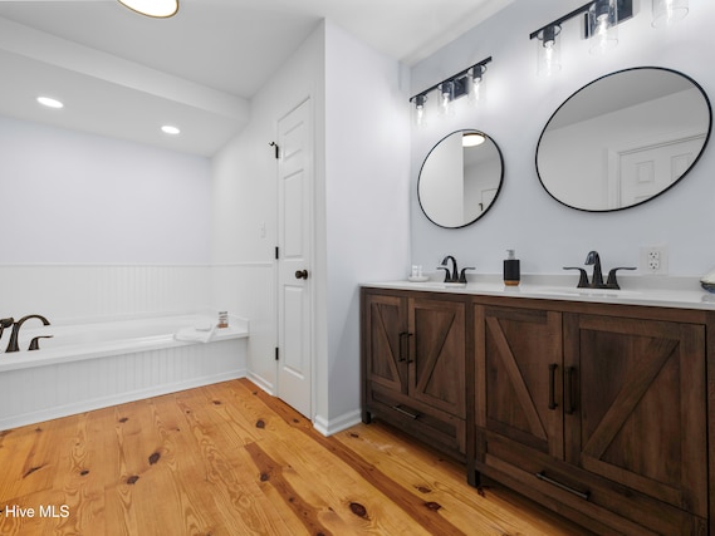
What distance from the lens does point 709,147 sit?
127cm

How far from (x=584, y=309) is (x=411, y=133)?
177cm

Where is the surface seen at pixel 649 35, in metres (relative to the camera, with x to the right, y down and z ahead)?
(1.25, -1.00, 1.41)

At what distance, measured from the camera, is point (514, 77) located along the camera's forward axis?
1.84m

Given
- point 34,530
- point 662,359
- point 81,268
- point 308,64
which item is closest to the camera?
point 662,359

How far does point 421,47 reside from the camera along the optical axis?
7.26ft

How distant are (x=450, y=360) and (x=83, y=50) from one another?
3.04 m

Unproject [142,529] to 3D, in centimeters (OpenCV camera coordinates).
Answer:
(-82, 99, 125)

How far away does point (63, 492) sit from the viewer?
145cm

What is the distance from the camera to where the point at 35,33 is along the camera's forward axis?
205 cm

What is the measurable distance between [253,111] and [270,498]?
287 centimetres

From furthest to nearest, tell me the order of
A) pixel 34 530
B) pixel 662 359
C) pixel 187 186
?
pixel 187 186 > pixel 34 530 > pixel 662 359

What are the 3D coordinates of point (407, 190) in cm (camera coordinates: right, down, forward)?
(37, -58, 242)

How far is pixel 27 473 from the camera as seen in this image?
1.58m

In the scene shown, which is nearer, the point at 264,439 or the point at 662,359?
the point at 662,359

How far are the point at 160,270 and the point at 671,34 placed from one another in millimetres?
4385

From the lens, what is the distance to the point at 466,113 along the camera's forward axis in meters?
2.09

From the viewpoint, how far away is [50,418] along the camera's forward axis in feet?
7.04

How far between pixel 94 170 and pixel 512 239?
3.96 metres

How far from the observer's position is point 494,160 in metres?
1.93

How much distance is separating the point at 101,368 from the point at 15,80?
212cm

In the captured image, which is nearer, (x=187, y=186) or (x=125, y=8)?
(x=125, y=8)

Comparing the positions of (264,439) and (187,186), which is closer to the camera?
(264,439)
